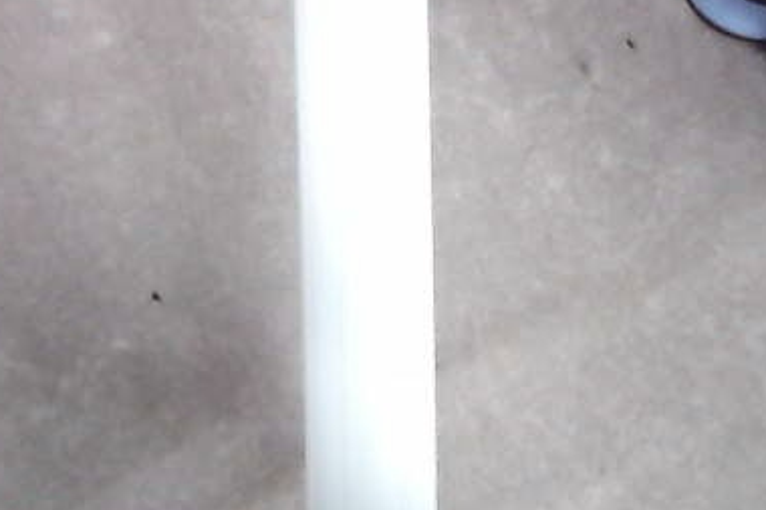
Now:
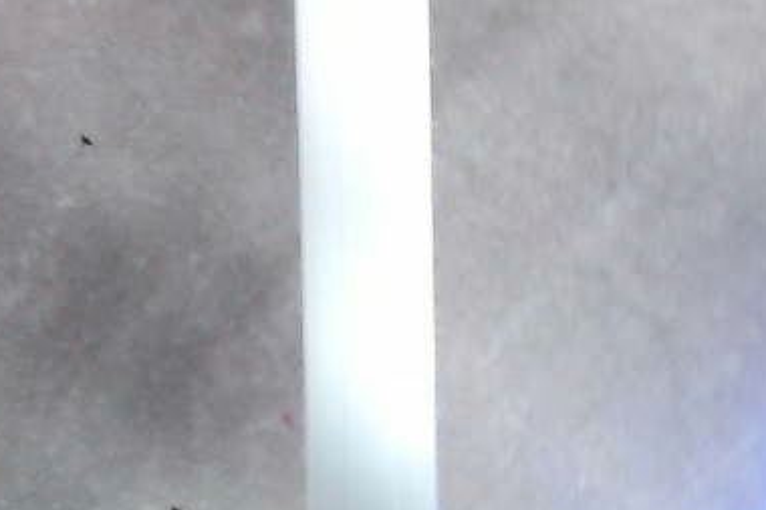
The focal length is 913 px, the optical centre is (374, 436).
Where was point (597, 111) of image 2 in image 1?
[602, 406]
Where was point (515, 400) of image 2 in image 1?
out of view
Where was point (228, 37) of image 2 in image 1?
hidden
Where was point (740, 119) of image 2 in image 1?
[719, 450]
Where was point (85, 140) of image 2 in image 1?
[154, 296]
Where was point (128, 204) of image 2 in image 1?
[175, 362]
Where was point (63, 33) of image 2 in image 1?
[164, 201]
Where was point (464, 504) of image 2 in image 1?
out of view
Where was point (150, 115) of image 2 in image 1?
[218, 293]
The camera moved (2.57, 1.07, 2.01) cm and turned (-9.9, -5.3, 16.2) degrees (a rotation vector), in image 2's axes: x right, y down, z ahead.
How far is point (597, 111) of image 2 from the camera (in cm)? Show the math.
Match in image 1: (602, 406)
Lens distortion: small
Corrected for the turn = (602, 406) rotated by (9.9, 5.3, -16.2) degrees = (659, 165)
Shift in x = 659 - 597 = 62 px
Pixels from centre = 659 - 374 = 285 px
Depth = (focal length * move right - pixels from centre * move ahead) / shift = (913 * 2.57 - 285 * 2.01) / 62 = (2346.41 - 572.85) / 62 = 1773.56 / 62 = 28.6 cm
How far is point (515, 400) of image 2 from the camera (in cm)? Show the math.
Match in image 1: out of view, so can't triangulate
Depth: about 27.2 cm
